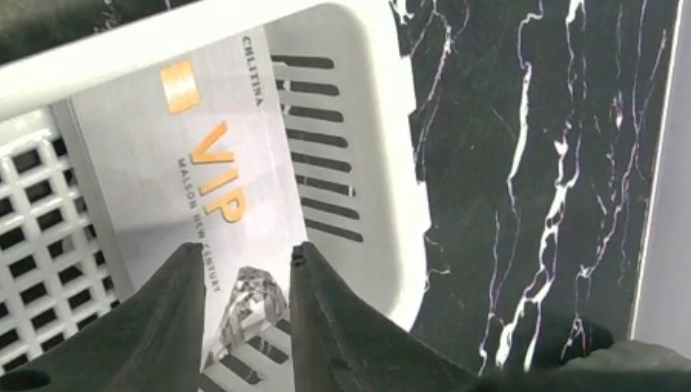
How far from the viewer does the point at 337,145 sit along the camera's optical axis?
0.179 m

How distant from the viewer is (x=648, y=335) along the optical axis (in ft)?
1.703

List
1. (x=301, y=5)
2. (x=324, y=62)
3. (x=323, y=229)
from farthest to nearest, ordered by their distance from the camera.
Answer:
(x=323, y=229) > (x=324, y=62) > (x=301, y=5)

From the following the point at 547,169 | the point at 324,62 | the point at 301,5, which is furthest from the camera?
the point at 547,169

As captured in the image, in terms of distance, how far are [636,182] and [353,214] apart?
0.857 ft

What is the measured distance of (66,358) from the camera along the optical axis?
0.080m

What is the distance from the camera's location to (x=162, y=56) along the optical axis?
0.116 meters

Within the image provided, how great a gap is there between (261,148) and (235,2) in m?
0.059

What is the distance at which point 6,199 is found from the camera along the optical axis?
14.1 cm

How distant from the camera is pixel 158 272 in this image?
0.120m

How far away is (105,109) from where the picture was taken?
145mm

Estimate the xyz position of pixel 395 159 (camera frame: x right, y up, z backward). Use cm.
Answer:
(1.2, 1.0, -17.5)

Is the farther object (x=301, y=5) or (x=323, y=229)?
(x=323, y=229)

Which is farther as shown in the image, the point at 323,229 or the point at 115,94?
the point at 323,229

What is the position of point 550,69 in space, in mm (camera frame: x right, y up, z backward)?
(88, 55, -302)

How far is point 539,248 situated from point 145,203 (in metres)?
0.222

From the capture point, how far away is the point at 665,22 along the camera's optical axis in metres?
0.378

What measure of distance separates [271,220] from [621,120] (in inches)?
9.59

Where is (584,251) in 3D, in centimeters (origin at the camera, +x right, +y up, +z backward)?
(12.2, -2.8, -36.6)

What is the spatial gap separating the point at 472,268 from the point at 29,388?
23.8cm

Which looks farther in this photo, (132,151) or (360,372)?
(132,151)

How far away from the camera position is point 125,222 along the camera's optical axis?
156mm

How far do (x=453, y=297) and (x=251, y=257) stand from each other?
12.5cm
